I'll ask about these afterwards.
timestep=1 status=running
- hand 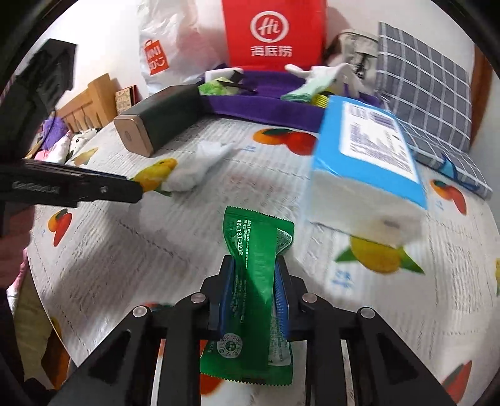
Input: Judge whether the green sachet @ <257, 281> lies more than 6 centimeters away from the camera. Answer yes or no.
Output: yes
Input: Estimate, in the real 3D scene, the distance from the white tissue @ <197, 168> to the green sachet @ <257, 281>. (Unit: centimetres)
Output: 13.4 centimeters
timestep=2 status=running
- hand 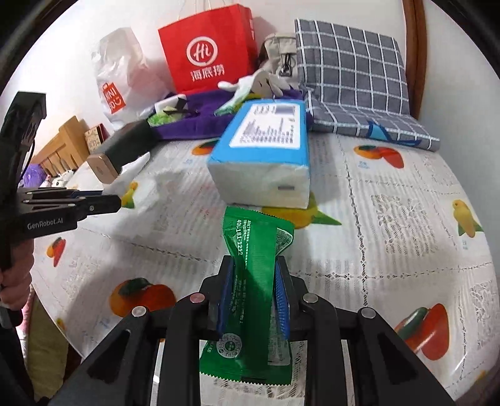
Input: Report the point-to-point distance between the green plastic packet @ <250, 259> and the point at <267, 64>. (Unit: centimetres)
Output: 48.3 centimeters
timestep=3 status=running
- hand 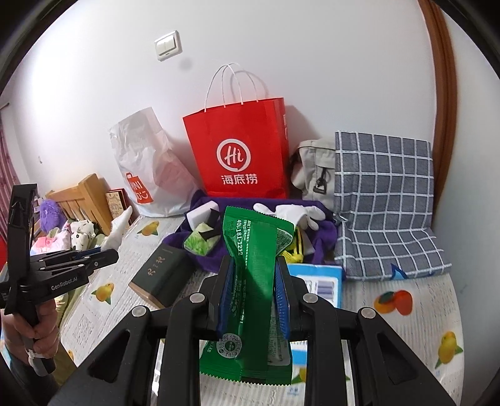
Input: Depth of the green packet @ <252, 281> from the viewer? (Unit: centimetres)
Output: 10.5 centimeters
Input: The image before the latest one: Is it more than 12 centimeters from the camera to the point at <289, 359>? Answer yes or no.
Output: no
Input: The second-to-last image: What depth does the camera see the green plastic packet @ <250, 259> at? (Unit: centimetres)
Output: 11.4 centimeters
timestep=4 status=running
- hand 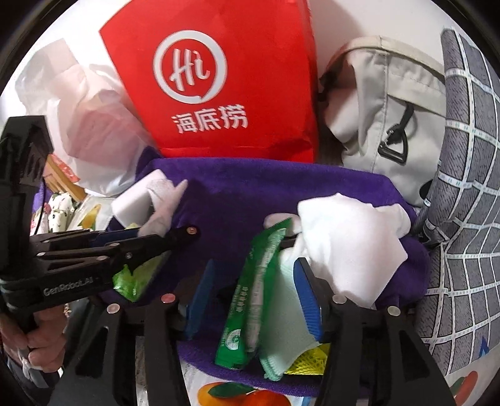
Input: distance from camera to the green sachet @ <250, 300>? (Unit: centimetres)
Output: 12.3 centimeters
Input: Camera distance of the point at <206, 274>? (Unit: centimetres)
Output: 9.7 centimeters
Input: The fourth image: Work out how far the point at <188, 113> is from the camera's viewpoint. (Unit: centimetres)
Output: 18.9 centimeters
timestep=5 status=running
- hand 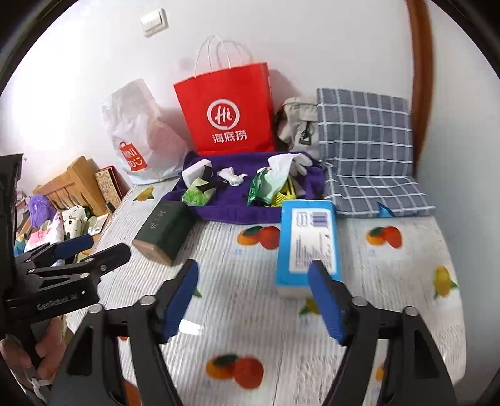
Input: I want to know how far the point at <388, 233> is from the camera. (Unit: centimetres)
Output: 30.8 centimeters
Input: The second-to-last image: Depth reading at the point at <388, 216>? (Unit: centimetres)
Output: 10.1 centimeters
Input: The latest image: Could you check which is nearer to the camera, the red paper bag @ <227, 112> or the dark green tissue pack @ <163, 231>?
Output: the dark green tissue pack
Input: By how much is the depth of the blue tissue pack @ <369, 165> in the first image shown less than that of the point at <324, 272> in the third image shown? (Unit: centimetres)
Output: 16.1 centimeters
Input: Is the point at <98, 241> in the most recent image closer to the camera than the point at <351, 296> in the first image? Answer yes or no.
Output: no
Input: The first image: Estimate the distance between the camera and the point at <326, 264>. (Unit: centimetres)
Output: 12.7 centimeters
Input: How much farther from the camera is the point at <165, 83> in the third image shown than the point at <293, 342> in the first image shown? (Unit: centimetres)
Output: 36.2 centimeters
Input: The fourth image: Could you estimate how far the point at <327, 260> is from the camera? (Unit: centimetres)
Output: 10.3 centimeters
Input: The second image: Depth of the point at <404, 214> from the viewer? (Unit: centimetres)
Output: 16.2 centimeters
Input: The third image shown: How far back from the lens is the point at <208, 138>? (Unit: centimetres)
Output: 42.9 centimeters
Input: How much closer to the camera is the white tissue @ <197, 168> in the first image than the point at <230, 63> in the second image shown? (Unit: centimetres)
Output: 17.6 centimeters
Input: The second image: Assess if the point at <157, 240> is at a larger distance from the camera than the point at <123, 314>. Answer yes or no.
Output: yes
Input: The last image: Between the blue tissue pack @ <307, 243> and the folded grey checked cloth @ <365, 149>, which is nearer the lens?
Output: the blue tissue pack
